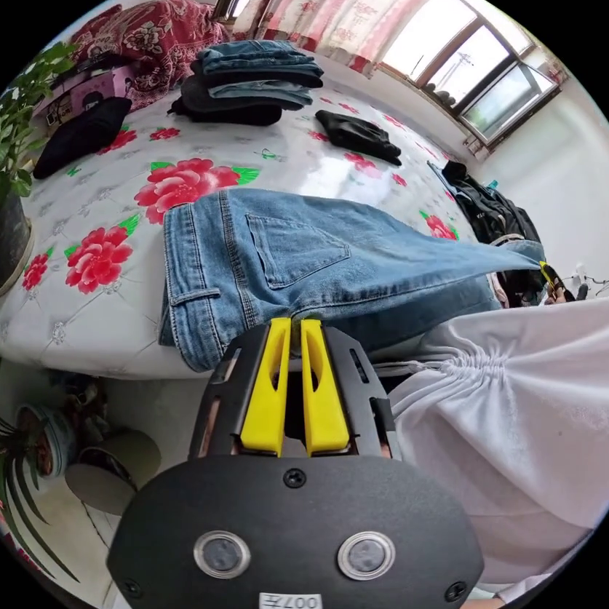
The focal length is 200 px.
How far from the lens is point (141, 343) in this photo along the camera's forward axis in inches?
8.81

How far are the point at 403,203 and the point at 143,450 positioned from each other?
4.935 feet

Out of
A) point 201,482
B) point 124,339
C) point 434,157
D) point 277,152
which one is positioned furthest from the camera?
point 434,157

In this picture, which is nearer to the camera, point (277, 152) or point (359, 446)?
point (359, 446)

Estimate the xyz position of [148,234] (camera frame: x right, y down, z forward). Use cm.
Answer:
(-26.6, -12.5, 27.9)

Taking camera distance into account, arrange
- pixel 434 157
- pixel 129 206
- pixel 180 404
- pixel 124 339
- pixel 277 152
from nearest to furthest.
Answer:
pixel 124 339
pixel 129 206
pixel 277 152
pixel 180 404
pixel 434 157

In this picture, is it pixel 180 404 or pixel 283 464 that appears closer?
pixel 283 464

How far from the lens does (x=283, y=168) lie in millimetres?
450

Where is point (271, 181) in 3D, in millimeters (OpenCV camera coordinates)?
(-72, -280, 417)

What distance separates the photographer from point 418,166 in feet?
2.917

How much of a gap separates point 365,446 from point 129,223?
447mm

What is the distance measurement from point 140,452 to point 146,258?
0.955 meters

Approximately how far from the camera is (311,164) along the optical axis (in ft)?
1.647

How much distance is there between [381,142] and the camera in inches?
24.88

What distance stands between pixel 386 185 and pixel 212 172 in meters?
0.552

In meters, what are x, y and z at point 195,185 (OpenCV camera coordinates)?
(-0.220, -0.248, 0.344)

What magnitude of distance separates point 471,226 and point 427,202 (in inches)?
17.78

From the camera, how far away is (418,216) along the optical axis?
2.005 feet

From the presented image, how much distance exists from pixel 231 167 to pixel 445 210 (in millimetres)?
910

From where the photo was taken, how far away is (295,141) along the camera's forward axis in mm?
533

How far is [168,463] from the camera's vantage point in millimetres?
730

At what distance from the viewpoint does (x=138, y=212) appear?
285mm
